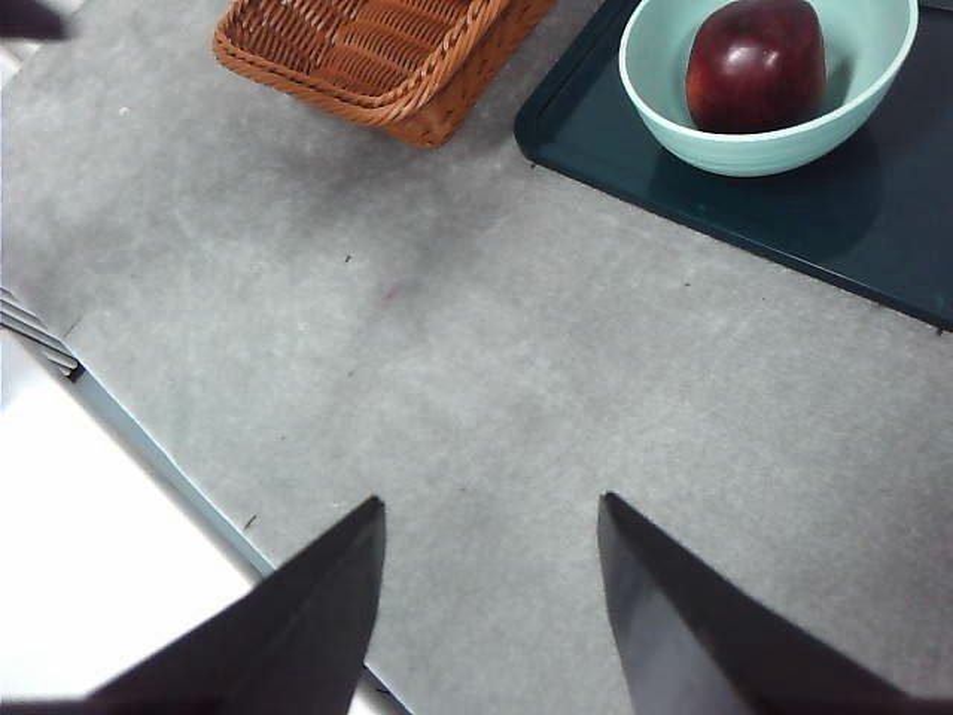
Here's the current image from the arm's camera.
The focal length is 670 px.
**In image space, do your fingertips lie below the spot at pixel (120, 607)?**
no

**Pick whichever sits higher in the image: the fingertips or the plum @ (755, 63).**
the plum @ (755, 63)

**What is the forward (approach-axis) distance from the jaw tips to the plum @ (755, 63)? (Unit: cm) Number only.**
21

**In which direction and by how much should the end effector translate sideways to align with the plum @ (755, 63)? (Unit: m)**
right 0.11

